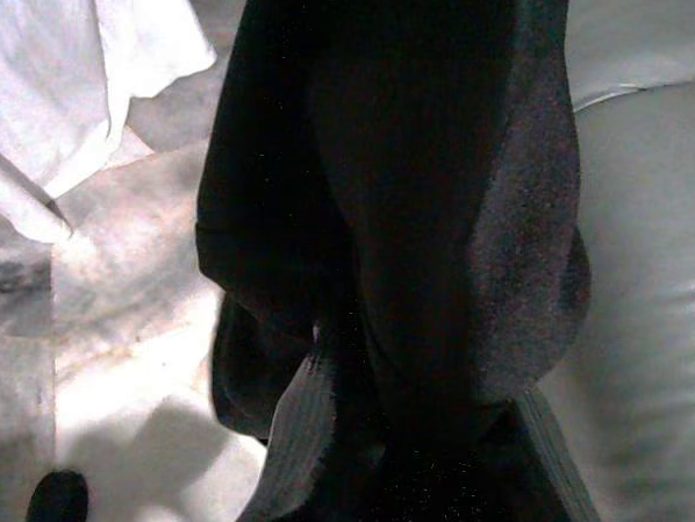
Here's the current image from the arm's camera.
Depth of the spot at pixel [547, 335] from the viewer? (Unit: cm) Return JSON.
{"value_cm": 6.0}

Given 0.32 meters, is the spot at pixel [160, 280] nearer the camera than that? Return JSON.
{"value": false}

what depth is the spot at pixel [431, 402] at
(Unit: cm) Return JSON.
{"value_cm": 5.8}

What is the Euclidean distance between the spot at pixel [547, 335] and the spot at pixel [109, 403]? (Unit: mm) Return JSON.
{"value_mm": 732}

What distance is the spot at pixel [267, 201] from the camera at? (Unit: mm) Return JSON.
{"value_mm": 83}

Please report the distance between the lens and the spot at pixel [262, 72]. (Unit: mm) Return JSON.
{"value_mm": 74}

